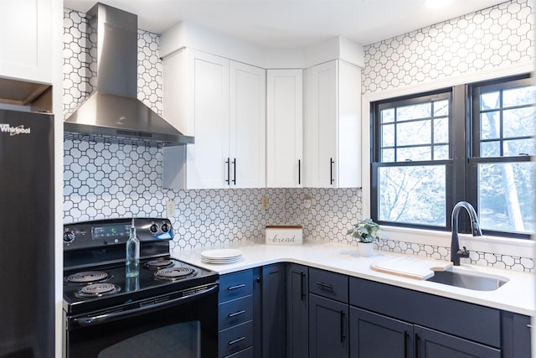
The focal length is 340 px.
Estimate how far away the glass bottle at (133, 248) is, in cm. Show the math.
Endpoints: (133, 219), (132, 277)
Real size ≈ 35.0 cm
Size in pixels = √((133 - 132)² + (277 - 219)²) = 58 px
Depth = focal length · real size / size in pixels = 340 · 35.0 / 58 = 205.2 cm
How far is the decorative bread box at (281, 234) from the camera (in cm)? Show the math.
Endpoints: (264, 235), (303, 235)
Real size ≈ 32.4 cm
Size in pixels = 303 - 264 = 39 px
Depth = focal length · real size / size in pixels = 340 · 32.4 / 39 = 282.5 cm
